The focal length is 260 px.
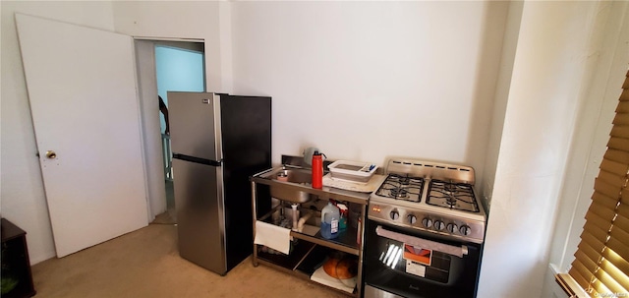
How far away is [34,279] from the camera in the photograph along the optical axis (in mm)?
1944

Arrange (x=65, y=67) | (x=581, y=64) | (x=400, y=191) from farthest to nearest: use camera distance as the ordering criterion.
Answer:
(x=65, y=67), (x=400, y=191), (x=581, y=64)

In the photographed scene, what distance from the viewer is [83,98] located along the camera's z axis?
2.18 m

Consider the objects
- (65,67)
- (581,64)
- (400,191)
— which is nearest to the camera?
(581,64)

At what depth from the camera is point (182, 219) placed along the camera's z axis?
215cm

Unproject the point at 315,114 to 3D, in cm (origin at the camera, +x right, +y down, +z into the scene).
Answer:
(1, -29, 221)

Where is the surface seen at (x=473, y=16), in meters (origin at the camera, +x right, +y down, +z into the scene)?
(1.00, -0.84, 1.64)

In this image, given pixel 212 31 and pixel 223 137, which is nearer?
pixel 223 137

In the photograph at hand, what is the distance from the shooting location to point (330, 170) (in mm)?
1876

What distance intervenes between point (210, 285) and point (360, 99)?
1788 millimetres

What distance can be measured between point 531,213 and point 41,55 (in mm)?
3372

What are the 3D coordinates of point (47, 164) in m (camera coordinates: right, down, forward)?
(-2.11, 0.12, 2.06)

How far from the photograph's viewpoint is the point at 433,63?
70.0 inches

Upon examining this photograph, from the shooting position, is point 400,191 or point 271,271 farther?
point 271,271

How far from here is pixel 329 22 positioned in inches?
79.6

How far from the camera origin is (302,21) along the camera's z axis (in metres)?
2.11

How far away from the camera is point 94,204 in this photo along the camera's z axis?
7.72 ft

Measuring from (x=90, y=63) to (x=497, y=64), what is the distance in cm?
309

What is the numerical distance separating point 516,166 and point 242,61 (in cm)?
220

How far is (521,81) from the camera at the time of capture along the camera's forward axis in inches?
49.1

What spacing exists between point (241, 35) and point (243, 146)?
1060mm

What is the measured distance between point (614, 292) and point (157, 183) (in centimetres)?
346

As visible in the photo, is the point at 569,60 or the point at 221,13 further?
the point at 221,13
